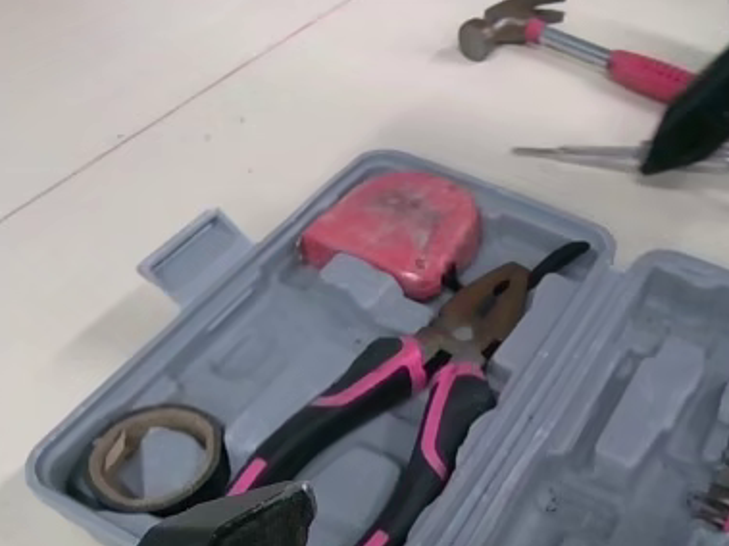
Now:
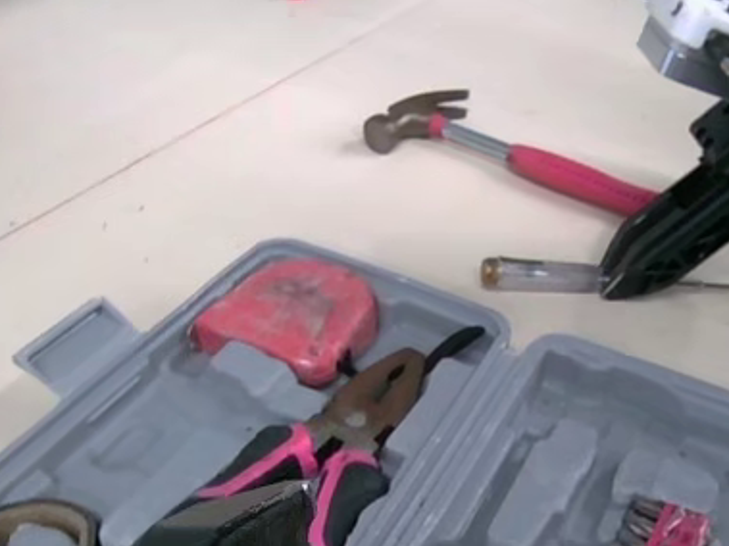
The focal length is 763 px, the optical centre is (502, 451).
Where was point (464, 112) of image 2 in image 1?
[561, 15]
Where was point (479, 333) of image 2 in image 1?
[584, 248]
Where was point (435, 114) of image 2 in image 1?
[532, 18]
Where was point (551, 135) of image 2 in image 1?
[652, 39]
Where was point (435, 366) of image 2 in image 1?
[540, 281]
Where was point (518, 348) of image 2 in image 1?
[623, 265]
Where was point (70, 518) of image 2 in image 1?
[196, 423]
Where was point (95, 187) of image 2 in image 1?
[196, 98]
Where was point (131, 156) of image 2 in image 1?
[229, 66]
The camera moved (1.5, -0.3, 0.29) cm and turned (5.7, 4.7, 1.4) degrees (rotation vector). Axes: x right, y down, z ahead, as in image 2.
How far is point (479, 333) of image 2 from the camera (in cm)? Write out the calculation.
Same point in image 1: (584, 248)
Lens distortion: small
With the camera's turn undone = (584, 248) rotated by (-5.7, -4.7, -1.4) degrees = (516, 327)
Parallax in x = 516 - 479 = 37 px
Pixels from centre = 516 - 502 = 14 px
Depth = (focal length * move right - pixels from centre * move ahead) / parallax = (763 * 1.5 - 14 * 0.29) / 37 = (1144.5 - 4.06) / 37 = 1140.44 / 37 = 30.8 cm
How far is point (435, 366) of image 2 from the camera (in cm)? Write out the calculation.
Same point in image 1: (540, 281)
Lens distortion: small
With the camera's turn undone = (540, 281) rotated by (-5.7, -4.7, -1.4) degrees = (474, 359)
Parallax in x = 474 - 435 = 39 px
Pixels from centre = 474 - 502 = -28 px
Depth = (focal length * move right - pixels from centre * move ahead) / parallax = (763 * 1.5 - (-28) * 0.29) / 39 = (1144.5 - (-8.12)) / 39 = 1152.62 / 39 = 29.6 cm
